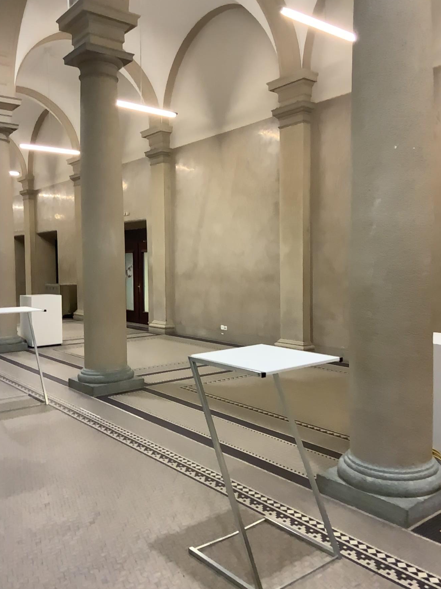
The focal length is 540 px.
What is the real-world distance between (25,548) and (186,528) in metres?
0.92

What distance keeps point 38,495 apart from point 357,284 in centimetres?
262

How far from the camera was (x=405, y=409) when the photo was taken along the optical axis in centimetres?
344

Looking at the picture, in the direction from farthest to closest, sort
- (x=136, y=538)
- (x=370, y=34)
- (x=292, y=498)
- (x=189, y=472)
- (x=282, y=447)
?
(x=282, y=447)
(x=189, y=472)
(x=292, y=498)
(x=370, y=34)
(x=136, y=538)

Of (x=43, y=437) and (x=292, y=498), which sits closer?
(x=292, y=498)

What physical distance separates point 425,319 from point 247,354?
1.30m

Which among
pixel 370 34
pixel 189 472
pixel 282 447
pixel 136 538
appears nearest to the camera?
pixel 136 538

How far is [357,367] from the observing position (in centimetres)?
361

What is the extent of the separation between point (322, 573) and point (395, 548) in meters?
0.51

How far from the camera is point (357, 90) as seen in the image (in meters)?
3.48

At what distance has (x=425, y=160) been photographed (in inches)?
134

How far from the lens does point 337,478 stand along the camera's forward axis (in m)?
3.64

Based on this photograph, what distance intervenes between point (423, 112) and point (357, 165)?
1.64 ft

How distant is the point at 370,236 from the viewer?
11.3 ft

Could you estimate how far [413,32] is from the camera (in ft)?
10.8

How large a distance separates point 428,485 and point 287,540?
1019 mm

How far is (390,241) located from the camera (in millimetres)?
3364

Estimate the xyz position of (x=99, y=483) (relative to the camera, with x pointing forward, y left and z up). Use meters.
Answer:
(3.93, 0.88, -1.37)

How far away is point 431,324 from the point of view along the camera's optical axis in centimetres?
348

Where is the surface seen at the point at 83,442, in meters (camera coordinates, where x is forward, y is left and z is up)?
(4.76, 1.20, -1.30)

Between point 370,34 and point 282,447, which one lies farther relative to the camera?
point 282,447

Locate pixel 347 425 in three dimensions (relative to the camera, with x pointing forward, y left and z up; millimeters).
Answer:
(3770, -895, -916)
